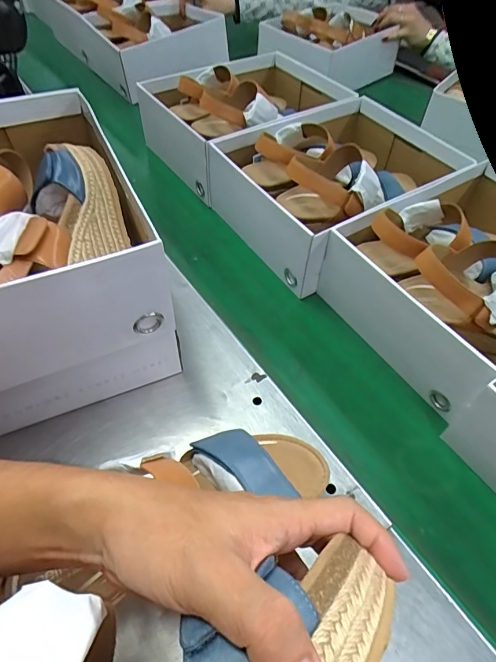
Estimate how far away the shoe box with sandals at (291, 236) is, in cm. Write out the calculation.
Endpoints: (255, 255), (415, 124)
Physical span ≈ 30.6 cm
Apparent span = √((415 − 255)² + (255 − 124)²) = 207 px
Focal length ≈ 420 px
Distance = focal length × physical span / apparent span = 420 × 30.6 / 207 = 62.1 cm
